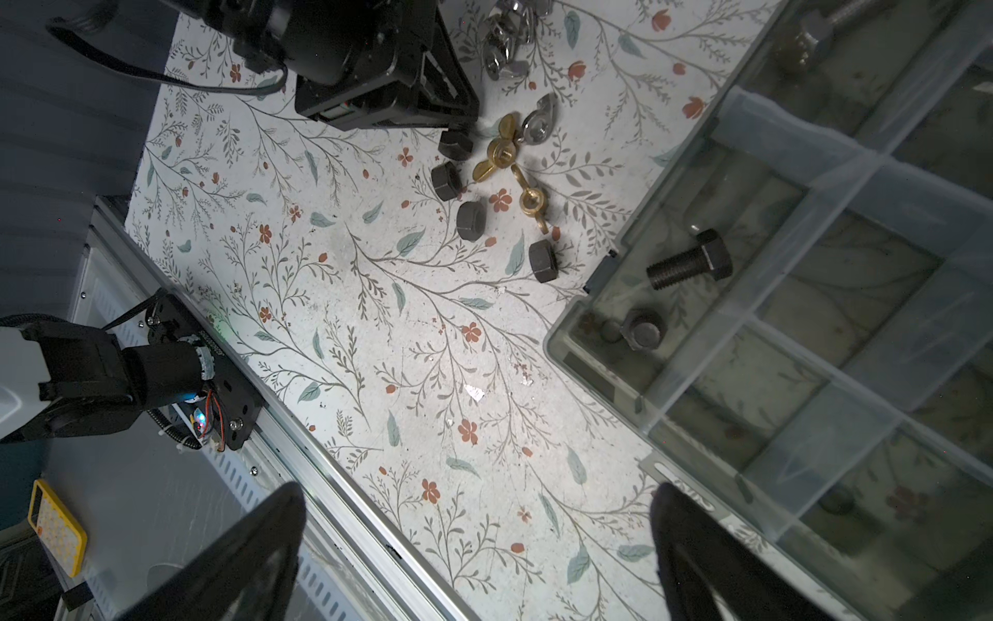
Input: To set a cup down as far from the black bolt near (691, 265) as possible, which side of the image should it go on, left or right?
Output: left
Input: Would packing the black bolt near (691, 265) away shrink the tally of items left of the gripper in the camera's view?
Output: no
